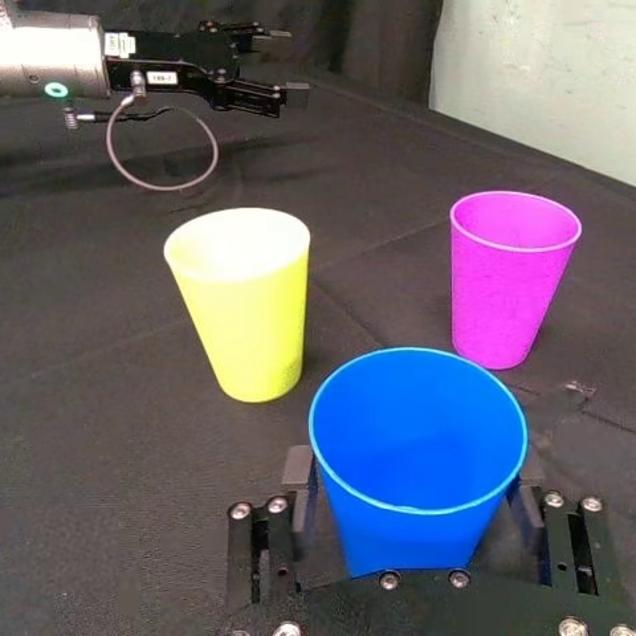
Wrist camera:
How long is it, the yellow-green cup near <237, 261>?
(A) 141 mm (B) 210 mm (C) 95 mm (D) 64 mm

C

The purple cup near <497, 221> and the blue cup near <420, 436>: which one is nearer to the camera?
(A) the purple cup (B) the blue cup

B

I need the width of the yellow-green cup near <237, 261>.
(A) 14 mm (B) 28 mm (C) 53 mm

C

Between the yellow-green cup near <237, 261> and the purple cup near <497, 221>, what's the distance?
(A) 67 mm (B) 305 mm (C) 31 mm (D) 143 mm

D

